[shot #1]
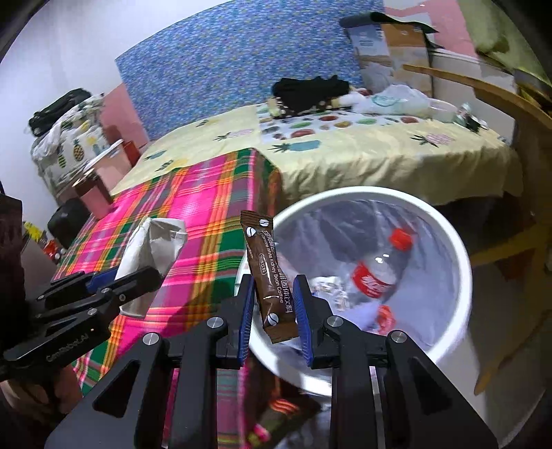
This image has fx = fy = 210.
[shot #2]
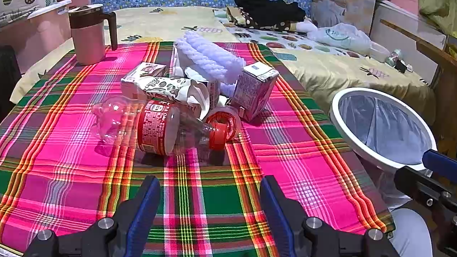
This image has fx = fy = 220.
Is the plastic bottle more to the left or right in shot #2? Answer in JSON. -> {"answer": "left"}
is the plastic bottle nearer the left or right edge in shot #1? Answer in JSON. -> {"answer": "right"}
